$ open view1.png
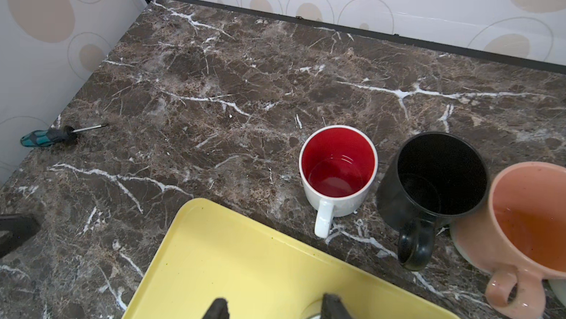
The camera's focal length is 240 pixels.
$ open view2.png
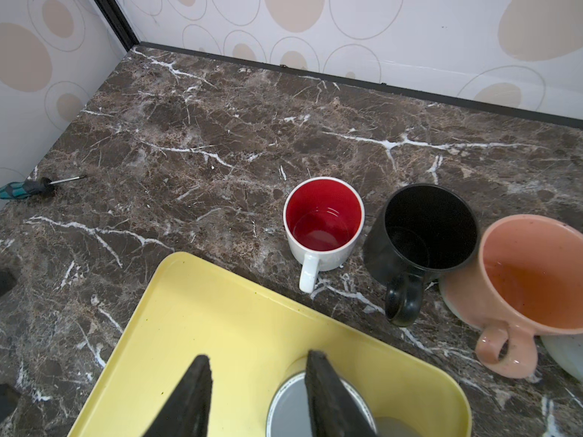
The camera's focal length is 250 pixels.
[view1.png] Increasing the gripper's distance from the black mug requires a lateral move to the left.
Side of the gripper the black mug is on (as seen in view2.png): right
